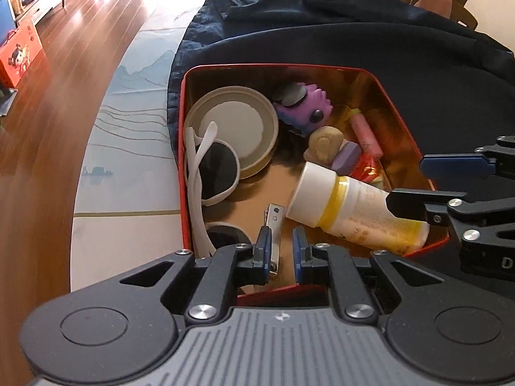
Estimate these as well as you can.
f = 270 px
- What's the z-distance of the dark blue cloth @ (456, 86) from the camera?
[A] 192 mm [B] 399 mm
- [B]
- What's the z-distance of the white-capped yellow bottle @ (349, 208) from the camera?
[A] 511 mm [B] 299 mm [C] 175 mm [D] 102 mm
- [C]
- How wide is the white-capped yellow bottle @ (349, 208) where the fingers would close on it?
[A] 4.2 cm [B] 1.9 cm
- [A]
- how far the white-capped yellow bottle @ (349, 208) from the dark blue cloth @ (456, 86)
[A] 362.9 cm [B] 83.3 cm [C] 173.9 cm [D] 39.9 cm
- [D]
